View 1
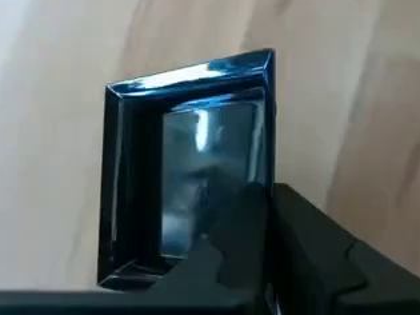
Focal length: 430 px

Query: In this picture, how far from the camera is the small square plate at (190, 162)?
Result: Approximately 122 mm.
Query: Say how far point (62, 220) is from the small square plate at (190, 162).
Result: Approximately 64 mm.
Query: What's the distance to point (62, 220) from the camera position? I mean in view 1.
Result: Approximately 160 mm.
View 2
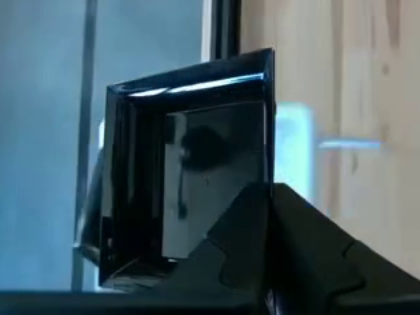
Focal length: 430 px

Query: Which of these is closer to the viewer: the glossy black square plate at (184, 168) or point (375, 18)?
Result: The glossy black square plate at (184, 168).
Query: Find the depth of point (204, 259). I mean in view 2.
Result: Approximately 67 mm.
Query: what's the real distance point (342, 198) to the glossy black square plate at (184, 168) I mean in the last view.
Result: Approximately 227 mm.
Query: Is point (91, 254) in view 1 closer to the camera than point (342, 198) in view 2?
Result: Yep.
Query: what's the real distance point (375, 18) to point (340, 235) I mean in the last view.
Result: Approximately 282 mm.
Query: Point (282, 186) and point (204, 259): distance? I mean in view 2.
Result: Approximately 41 mm.
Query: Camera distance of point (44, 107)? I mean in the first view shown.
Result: Approximately 165 mm.
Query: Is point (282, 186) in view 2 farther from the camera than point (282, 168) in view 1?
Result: Nope.
